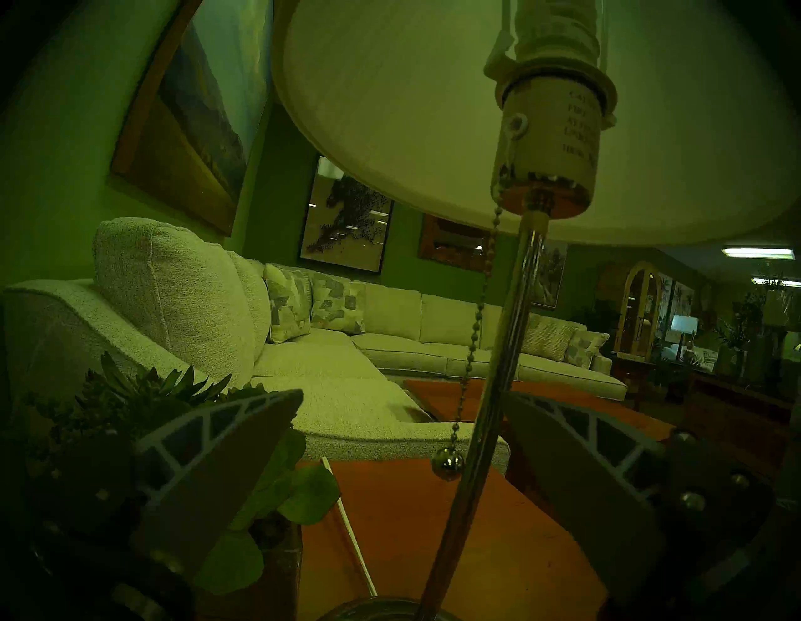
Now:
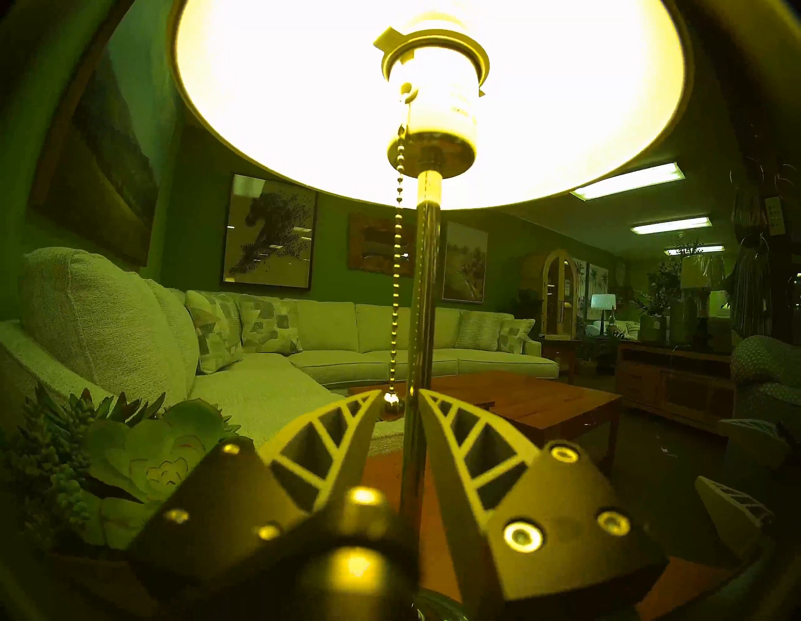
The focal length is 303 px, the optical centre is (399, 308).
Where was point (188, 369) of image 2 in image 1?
[258, 339]
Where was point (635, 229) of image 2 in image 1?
[726, 251]
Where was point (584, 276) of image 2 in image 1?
[668, 294]
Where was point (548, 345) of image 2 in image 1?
[619, 364]
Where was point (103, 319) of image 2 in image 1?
[182, 290]
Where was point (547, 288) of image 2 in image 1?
[627, 301]
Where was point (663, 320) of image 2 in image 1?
[740, 354]
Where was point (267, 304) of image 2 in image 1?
[338, 284]
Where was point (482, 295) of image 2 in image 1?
[555, 301]
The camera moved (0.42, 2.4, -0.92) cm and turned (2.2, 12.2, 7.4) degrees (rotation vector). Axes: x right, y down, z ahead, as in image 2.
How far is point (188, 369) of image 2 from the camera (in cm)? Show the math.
Match in image 1: (258, 339)
Lens distortion: too large to triangulate
Depth ≈ 114.5 cm
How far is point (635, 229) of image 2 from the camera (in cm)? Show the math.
Match in image 1: (726, 251)
Lens distortion: too large to triangulate
Depth ≈ 416.2 cm
